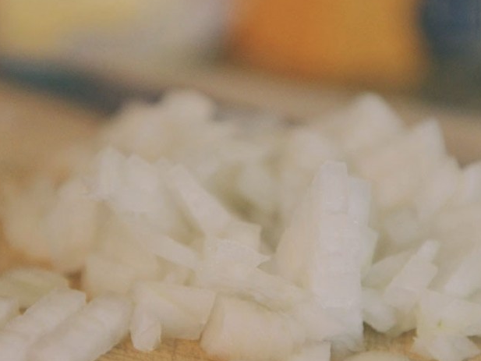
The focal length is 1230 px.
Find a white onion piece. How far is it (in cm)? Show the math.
Location: (327, 257)
Edge pixels: (320, 166), (335, 341)
Apparent size = sqrt((335 - 320)^2 + (341 - 166)^2) = 176 px
Actual size: about 2.8 cm
Depth = focal length * actual size / apparent size = 1230 * 2.8 / 176 = 19.6 cm
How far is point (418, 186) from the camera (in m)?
0.23
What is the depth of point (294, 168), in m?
0.23
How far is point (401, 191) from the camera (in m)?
0.23
